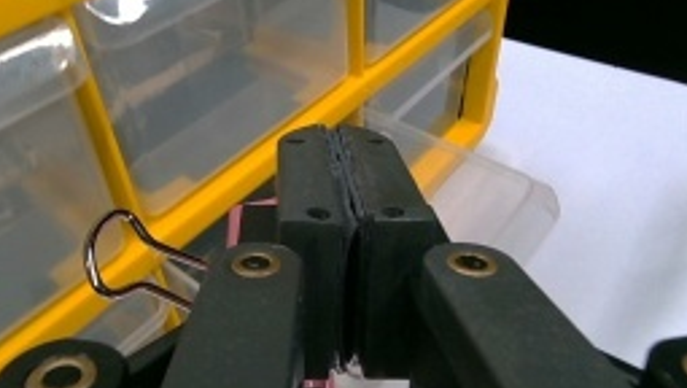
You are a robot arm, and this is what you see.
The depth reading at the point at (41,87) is 12.9 cm.
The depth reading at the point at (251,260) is 7.7 cm.
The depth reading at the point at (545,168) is 39.8 cm.
